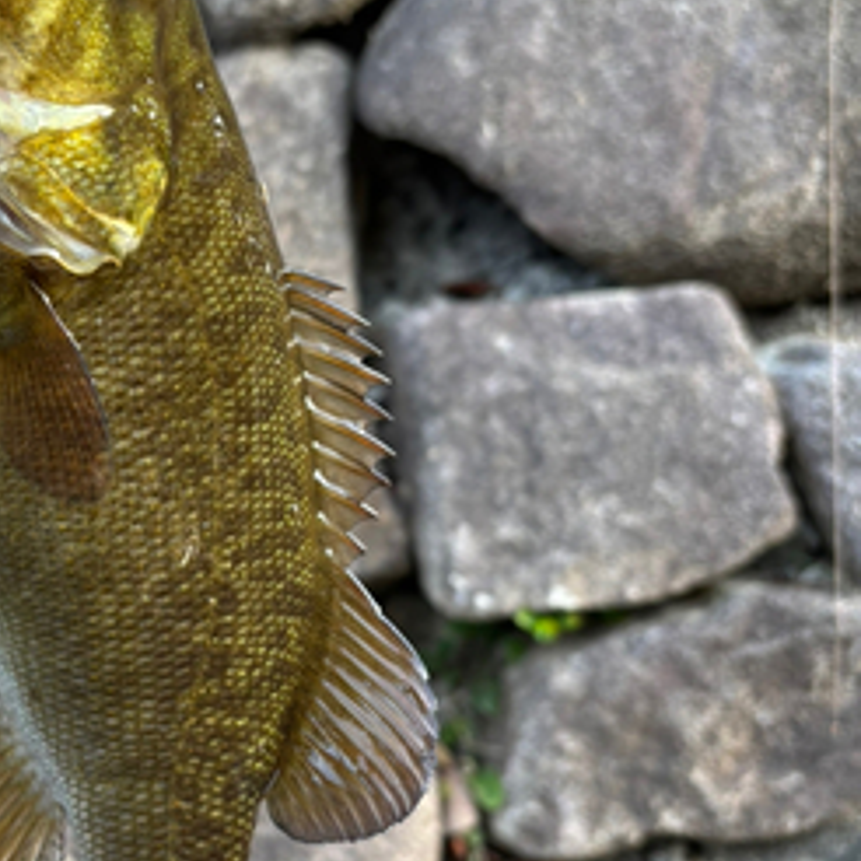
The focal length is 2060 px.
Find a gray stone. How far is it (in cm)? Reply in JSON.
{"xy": [586, 449], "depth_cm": 87.7}
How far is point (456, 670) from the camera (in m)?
0.935
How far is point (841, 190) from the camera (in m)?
0.880
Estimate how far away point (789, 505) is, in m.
0.876
